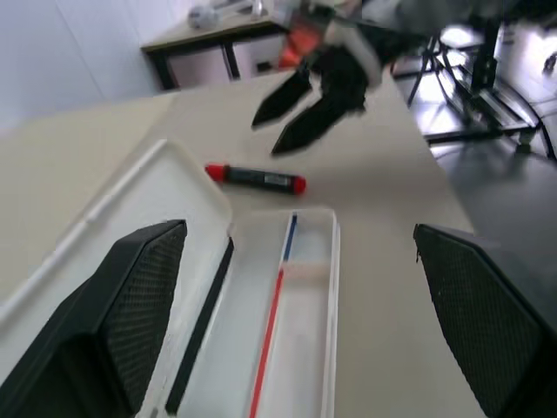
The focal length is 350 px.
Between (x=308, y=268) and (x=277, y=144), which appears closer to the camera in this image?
(x=308, y=268)

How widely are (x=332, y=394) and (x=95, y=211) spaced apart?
0.162 m

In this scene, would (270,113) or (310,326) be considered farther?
(270,113)

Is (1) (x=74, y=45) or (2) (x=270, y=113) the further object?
(1) (x=74, y=45)

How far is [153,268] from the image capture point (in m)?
0.077

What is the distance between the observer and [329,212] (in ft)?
0.921

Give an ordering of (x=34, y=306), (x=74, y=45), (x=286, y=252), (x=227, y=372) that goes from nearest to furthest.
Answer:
(x=34, y=306)
(x=227, y=372)
(x=286, y=252)
(x=74, y=45)

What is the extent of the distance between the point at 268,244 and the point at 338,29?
0.597ft

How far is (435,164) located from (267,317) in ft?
0.729

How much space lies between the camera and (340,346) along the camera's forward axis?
20.0 centimetres

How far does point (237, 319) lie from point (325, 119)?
0.180 meters

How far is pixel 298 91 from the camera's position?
13.29 inches

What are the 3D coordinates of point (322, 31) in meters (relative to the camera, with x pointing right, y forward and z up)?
(0.038, 0.283, 0.148)

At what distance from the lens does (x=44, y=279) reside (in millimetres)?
160

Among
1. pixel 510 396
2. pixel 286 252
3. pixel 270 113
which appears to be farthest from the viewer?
pixel 270 113

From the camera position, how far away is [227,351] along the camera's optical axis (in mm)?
212

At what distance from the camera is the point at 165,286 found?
0.086 metres

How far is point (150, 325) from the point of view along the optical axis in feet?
0.243

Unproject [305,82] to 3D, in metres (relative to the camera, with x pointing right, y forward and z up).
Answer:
(0.028, 0.332, 0.124)

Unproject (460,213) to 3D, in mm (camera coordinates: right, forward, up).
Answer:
(146, 271, -3)

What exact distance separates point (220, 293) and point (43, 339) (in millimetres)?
195

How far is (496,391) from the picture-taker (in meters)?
0.065

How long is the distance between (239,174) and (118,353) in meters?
0.301
